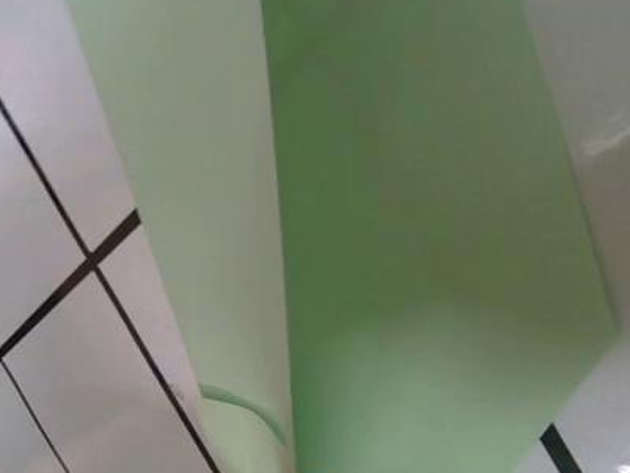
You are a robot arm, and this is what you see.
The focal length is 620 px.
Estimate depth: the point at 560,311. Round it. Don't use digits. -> ten centimetres
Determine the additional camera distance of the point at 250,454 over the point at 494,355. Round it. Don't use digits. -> five centimetres
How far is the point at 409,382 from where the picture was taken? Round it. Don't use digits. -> twelve centimetres
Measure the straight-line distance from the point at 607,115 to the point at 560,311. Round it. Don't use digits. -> three centimetres
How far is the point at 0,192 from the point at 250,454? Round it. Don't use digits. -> eleven centimetres
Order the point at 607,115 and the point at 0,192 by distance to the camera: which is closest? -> the point at 607,115
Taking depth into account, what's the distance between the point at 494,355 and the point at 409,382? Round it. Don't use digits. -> two centimetres
